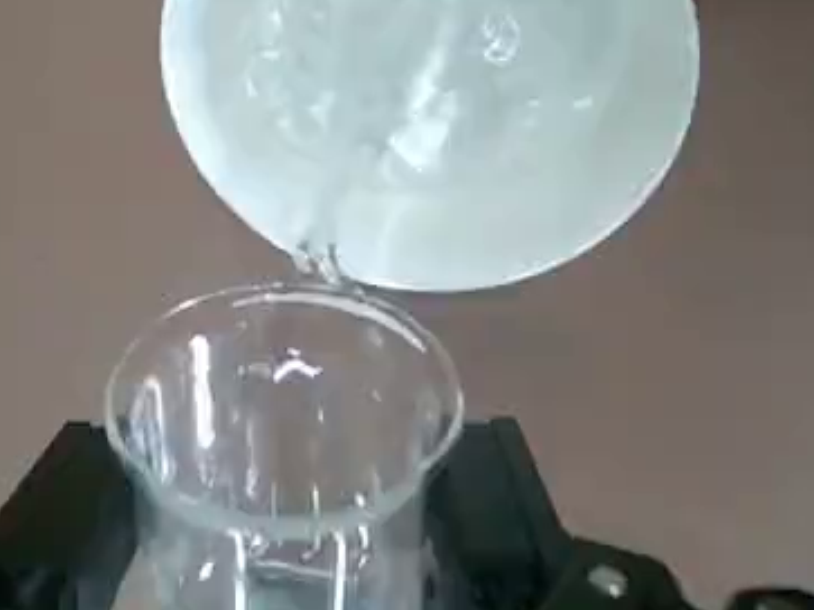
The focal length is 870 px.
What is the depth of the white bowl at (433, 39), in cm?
18.9
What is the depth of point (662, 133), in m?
0.190
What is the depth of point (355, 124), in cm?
21.6
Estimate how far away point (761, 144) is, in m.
0.238
